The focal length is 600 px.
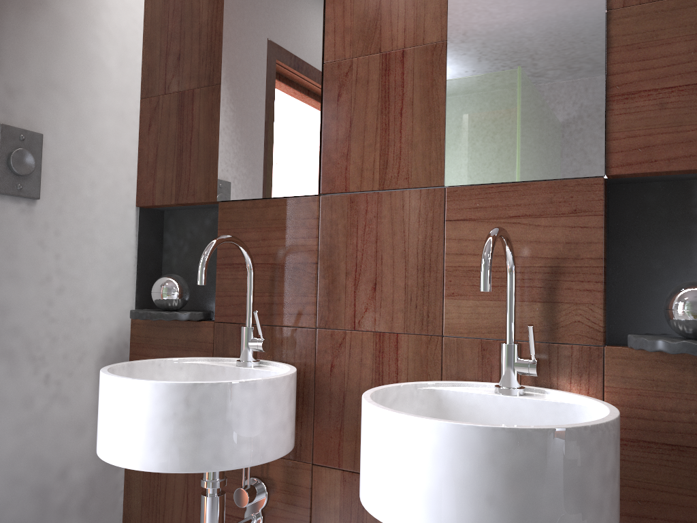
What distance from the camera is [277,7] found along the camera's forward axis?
5.03 feet

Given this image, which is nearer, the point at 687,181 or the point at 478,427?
the point at 478,427

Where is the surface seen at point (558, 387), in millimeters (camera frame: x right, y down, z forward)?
(402, 240, 1156)

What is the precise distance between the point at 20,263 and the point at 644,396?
1.39m

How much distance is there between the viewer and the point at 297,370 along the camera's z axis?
1451mm

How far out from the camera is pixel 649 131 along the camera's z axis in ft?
3.63

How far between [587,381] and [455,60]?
71 centimetres

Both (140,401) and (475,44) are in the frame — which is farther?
(475,44)

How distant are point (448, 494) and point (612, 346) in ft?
1.59

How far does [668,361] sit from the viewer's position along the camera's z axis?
42.1 inches

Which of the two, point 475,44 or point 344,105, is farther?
point 344,105

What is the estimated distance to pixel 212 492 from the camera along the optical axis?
134 centimetres

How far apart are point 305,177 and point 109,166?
1.97 feet

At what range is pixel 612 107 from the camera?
1138 mm

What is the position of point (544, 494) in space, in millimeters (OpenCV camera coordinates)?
(262, 312, 807)

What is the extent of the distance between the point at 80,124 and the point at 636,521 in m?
1.56

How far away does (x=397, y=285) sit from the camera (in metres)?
1.33

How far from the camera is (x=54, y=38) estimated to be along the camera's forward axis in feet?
5.01

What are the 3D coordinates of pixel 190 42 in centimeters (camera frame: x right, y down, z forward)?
(-44, -61, 168)

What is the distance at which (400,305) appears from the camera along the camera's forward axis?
1327 millimetres

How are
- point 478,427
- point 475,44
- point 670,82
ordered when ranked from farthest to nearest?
point 475,44 → point 670,82 → point 478,427

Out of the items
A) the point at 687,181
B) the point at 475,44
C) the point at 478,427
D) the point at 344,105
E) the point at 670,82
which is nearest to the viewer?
the point at 478,427

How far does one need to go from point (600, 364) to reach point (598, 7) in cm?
68
